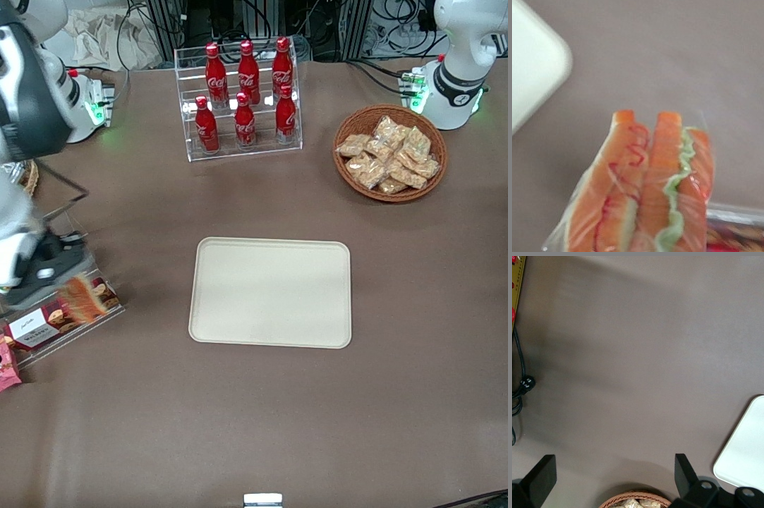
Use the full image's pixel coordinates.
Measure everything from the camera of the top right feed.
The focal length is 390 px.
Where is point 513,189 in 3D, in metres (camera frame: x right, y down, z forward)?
(-0.150, 0.077, 0.480)

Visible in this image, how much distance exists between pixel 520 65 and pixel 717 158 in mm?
259

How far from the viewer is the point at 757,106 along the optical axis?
467 millimetres

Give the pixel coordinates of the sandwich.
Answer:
(638,202)

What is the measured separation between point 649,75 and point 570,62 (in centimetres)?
9.5

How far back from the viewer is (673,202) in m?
0.13

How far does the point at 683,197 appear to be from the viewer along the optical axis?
137 millimetres

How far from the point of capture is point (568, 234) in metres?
0.12

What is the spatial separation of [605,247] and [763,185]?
39.3 centimetres

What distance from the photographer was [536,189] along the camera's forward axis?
18.88 inches

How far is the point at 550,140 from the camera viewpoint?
0.48 meters

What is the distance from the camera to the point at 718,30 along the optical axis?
46.4 centimetres

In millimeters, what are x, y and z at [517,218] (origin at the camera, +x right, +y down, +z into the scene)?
(-146, 113, 482)

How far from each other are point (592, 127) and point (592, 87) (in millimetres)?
48

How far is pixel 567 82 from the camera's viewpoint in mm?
472

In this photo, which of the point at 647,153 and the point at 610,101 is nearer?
the point at 647,153

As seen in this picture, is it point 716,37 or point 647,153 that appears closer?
point 647,153

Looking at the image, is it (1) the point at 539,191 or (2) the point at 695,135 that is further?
(1) the point at 539,191
